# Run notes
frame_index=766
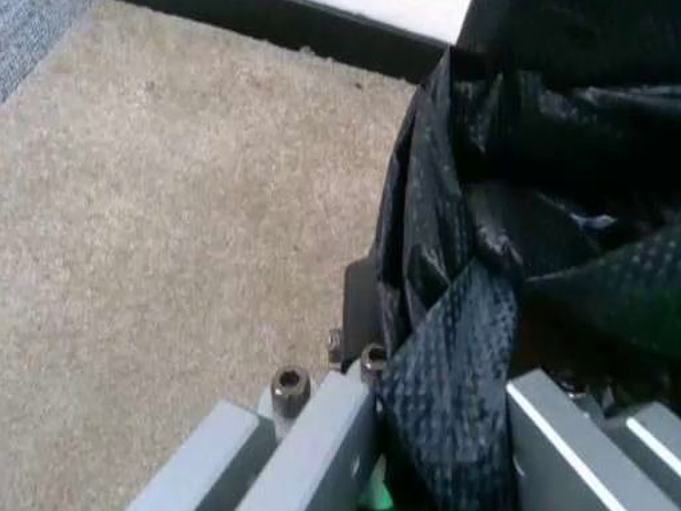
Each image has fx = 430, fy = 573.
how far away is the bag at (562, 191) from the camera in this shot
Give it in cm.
Its depth is about 11.3 centimetres.
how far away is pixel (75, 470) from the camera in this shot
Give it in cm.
Somewhere near 27.9 centimetres.
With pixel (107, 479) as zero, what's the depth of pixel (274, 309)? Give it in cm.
It's 8.0 centimetres farther away.
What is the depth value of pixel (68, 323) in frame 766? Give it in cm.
Its depth is about 32.7 centimetres.
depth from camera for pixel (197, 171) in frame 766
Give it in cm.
The camera is 42.0 centimetres from pixel (197, 171) in frame 766.
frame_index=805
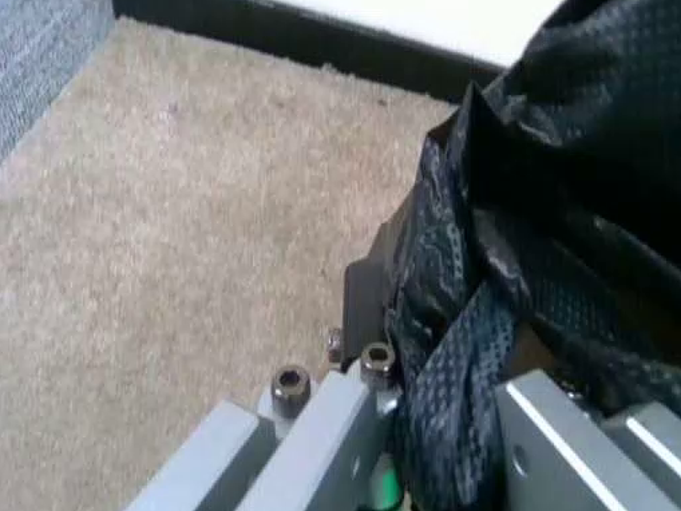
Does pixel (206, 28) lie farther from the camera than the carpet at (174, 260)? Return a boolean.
true
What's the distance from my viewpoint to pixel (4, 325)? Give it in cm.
32.3 centimetres.
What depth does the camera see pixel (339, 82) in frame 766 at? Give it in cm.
About 52.7 centimetres from the camera.
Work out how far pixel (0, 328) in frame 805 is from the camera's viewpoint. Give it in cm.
It's 32.2 centimetres away.
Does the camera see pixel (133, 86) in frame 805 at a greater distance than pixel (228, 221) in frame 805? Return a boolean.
true
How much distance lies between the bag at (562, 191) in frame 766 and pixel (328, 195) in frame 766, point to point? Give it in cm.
Best guess: 32.9 centimetres.
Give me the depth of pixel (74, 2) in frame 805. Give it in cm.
I'd say 55.5 centimetres.
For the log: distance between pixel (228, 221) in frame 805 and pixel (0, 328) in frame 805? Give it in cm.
It's about 17.4 centimetres.
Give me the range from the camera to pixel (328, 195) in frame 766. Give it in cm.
43.3 centimetres or so.
